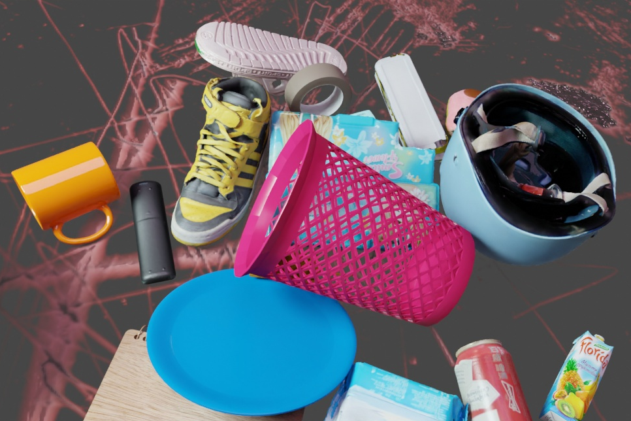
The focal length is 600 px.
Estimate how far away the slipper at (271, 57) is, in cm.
91.8
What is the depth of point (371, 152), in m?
0.767
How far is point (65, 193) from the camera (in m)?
0.693
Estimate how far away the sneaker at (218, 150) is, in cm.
76.9
